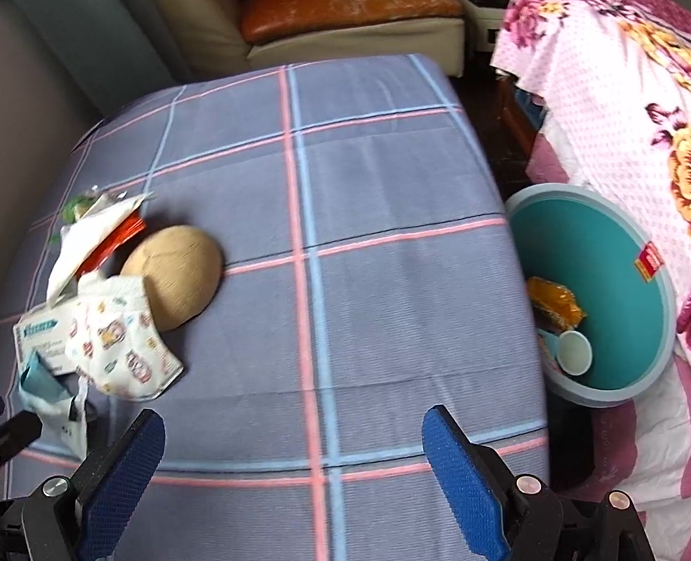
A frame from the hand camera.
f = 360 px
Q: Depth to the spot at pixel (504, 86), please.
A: 68.0 centimeters
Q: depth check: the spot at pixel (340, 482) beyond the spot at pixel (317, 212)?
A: no
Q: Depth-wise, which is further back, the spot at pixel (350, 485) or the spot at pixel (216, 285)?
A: the spot at pixel (216, 285)
